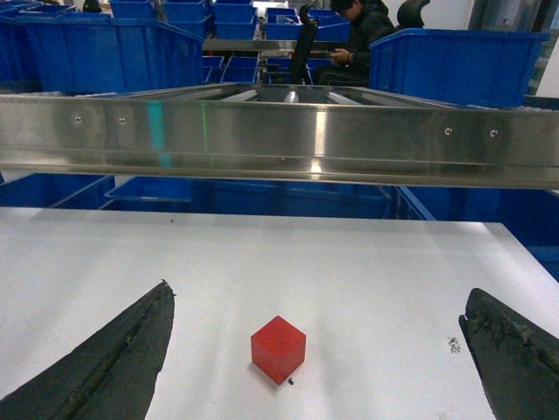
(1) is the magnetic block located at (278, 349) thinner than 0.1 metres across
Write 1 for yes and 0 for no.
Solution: 1
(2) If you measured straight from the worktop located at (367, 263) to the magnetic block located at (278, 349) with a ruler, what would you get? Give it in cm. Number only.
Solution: 19.9
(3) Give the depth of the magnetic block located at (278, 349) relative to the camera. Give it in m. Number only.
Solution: 0.291
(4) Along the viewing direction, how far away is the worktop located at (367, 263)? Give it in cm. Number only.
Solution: 44.8
